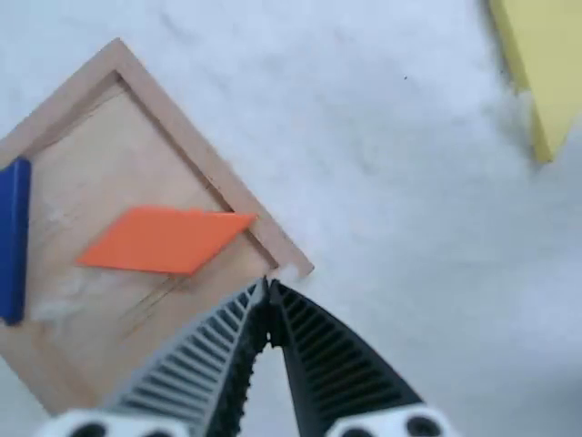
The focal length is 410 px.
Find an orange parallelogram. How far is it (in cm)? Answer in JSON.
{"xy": [152, 238], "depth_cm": 16.2}
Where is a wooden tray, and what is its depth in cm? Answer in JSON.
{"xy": [110, 146], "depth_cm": 16.0}
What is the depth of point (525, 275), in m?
0.163
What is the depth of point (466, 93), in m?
0.158
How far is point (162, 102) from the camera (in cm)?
16.0
